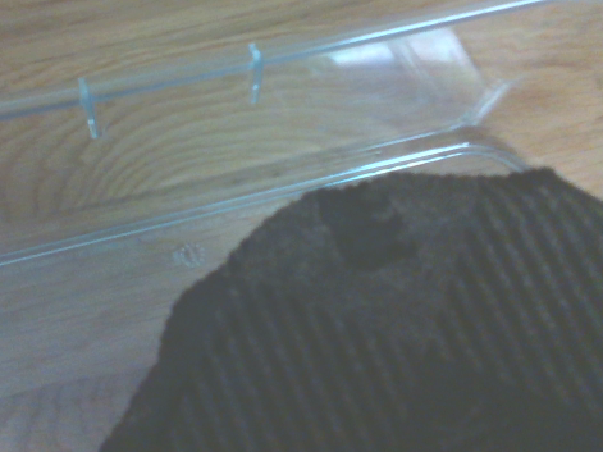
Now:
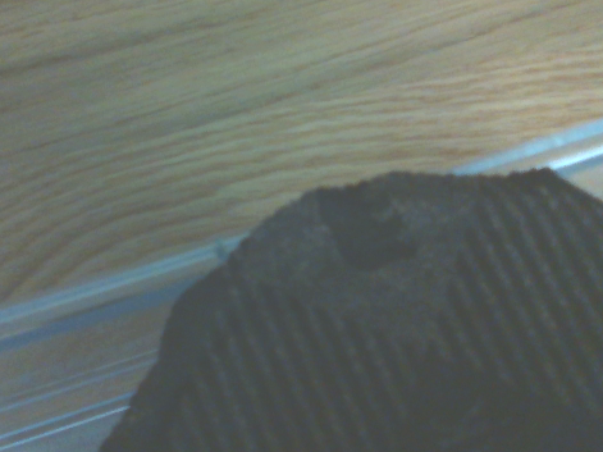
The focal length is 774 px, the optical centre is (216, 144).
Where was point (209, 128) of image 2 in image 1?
[228, 40]
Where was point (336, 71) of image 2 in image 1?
[319, 6]
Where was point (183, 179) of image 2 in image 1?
[209, 73]
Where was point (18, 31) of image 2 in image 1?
out of view
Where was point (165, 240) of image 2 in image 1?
[196, 112]
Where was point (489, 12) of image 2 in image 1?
out of view
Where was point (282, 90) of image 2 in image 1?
[281, 17]
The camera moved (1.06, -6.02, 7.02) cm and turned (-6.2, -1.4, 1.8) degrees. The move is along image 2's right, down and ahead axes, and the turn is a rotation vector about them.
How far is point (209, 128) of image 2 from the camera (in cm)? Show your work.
In image 1: (228, 40)
Lens distortion: small
Without the rotation = (228, 40) rotated by (6.2, 1.4, -1.8) degrees = (243, -48)
Parallax in y = -48 - 128 = -176 px
Pixels from centre = -48 - 144 = -192 px
Depth = (focal length * move down - pixels from centre * move ahead) / parallax = (774 * (-6.02) - (-192) * 7.02) / (-176) = (-4659.48 - (-1347.84)) / (-176) = -3311.64 / (-176) = 18.8 cm
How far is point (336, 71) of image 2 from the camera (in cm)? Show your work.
In image 1: (319, 6)
Lens distortion: small
Without the rotation = (319, 6) rotated by (6.2, 1.4, -1.8) degrees = (335, -87)
Parallax in y = -87 - 71 = -158 px
Pixels from centre = -87 - 144 = -231 px
Depth = (focal length * move down - pixels from centre * move ahead) / parallax = (774 * (-6.02) - (-231) * 7.02) / (-158) = (-4659.48 - (-1621.62)) / (-158) = -3037.86 / (-158) = 19.2 cm
